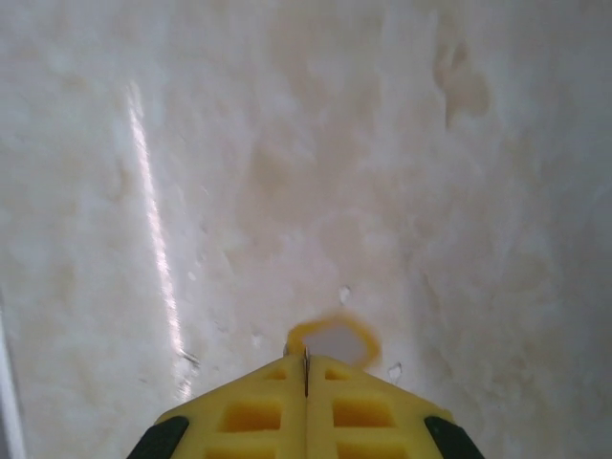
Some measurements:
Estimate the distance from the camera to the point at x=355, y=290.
around 8.1 inches

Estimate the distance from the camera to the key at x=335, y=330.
around 8.1 inches

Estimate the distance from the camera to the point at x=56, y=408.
around 8.4 inches

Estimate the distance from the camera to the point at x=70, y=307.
around 8.3 inches

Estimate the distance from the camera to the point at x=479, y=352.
around 8.0 inches

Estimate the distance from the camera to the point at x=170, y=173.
around 8.2 inches

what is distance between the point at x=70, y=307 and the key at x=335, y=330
around 5.9 inches

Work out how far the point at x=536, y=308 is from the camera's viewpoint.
around 7.9 inches

